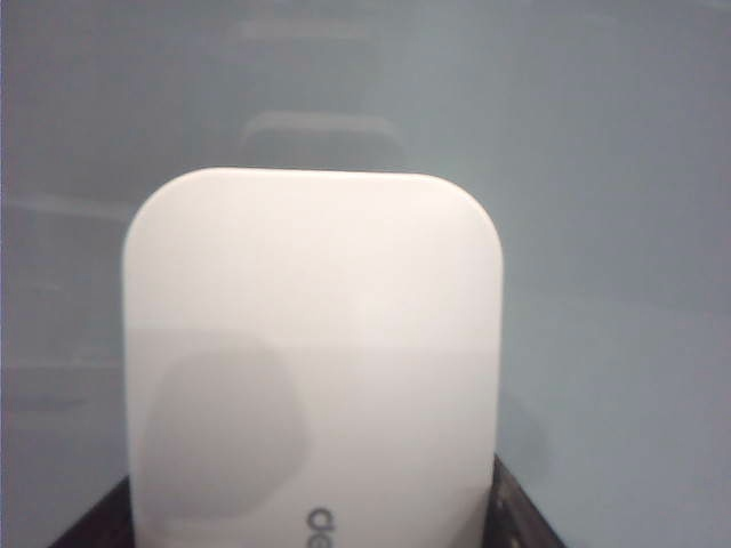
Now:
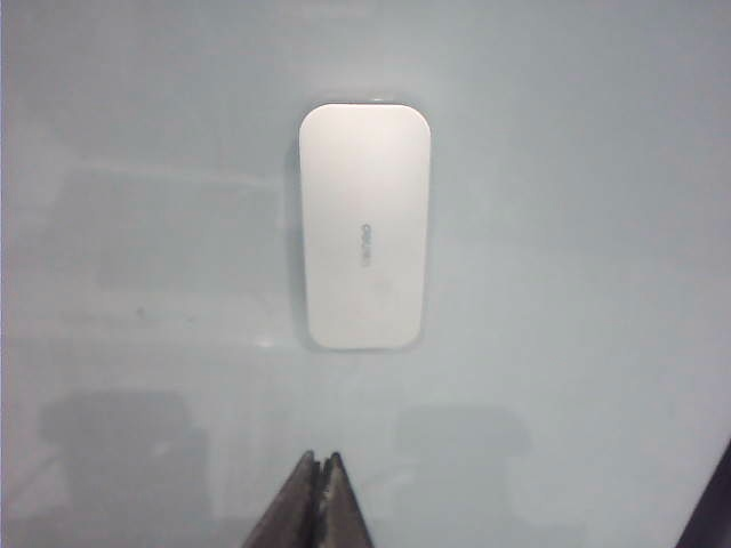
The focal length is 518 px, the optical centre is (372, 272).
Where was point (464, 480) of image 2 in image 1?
out of view
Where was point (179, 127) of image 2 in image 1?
out of view
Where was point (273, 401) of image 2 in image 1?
out of view
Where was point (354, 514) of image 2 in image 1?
on the gripper
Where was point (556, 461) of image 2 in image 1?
out of view
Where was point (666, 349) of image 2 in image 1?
out of view
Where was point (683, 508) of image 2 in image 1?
out of view
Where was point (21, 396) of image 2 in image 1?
out of view
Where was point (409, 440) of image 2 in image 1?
out of view
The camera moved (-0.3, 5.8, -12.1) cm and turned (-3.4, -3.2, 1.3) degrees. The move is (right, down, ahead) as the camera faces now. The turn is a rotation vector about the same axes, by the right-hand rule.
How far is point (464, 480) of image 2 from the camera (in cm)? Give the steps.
Match in image 1: out of view, so can't triangulate
Depth by eye ≈ 36.5 cm
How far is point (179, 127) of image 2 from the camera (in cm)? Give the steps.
Match in image 1: out of view, so can't triangulate
Depth by eye ≈ 25.6 cm
